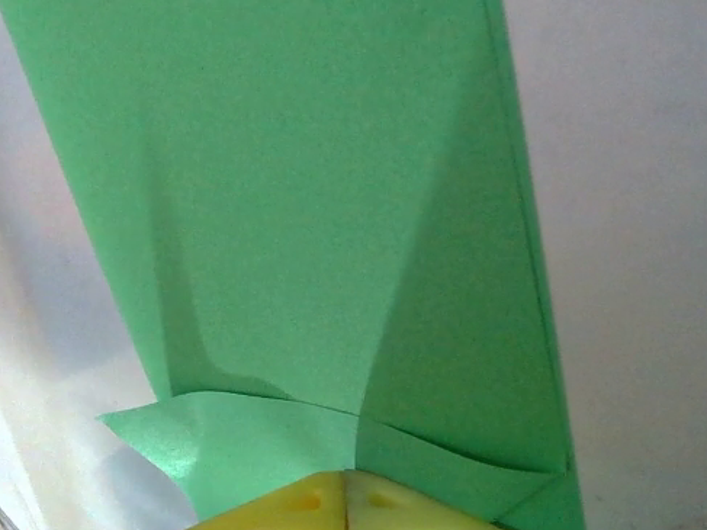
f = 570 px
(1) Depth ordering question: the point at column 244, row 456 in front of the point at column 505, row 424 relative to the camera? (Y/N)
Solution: N
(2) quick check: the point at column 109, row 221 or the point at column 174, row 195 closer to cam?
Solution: the point at column 174, row 195
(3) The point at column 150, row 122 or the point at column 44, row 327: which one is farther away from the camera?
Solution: the point at column 44, row 327
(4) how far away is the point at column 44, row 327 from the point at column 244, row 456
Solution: around 110 mm
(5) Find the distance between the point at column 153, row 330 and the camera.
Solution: around 125 mm
